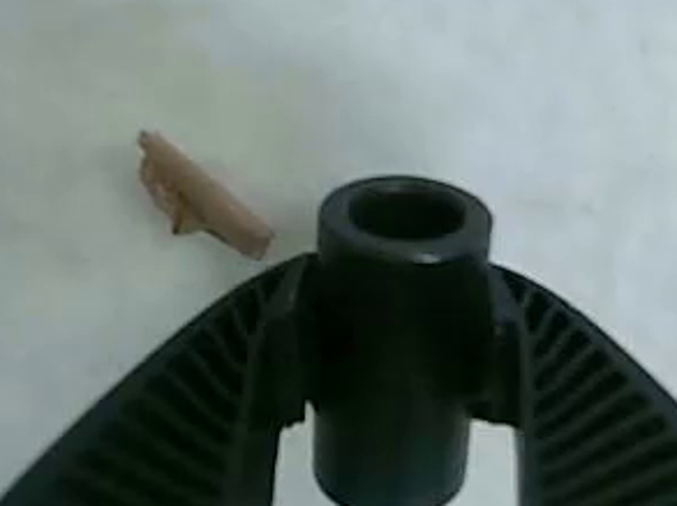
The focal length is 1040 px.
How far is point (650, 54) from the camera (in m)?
0.137
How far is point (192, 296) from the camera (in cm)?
14.6
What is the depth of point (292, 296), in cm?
12.2
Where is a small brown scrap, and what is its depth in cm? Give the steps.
Position in the image: (204, 197)
Edges: (138, 159), (258, 257)
Span in pixels = √((258 - 138)² + (257 - 159)²) = 155 px
Actual span ≈ 2.1 cm
Distance = focal length × actual span / span in pixels = 1040 × 2.1 / 155 = 14.1 cm
